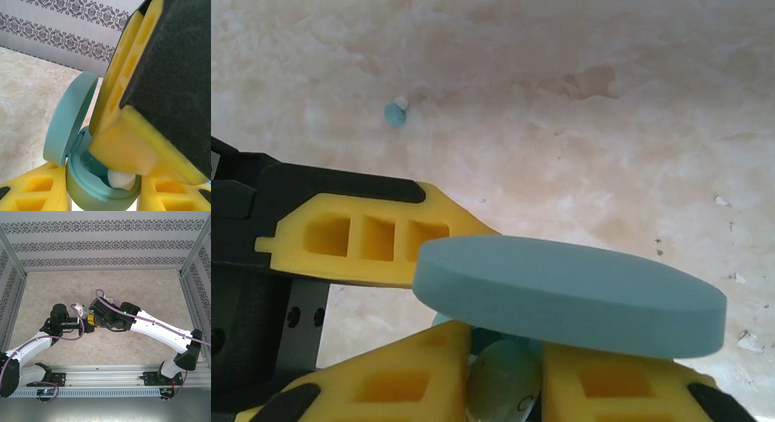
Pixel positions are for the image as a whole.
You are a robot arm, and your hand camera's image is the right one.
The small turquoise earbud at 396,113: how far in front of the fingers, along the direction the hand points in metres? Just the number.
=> 0.287
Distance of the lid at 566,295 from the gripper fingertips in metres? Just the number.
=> 0.036
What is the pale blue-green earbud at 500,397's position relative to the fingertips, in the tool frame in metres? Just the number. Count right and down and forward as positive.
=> [-0.001, +0.003, -0.012]
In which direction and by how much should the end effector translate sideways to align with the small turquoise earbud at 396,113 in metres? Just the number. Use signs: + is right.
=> -0.093
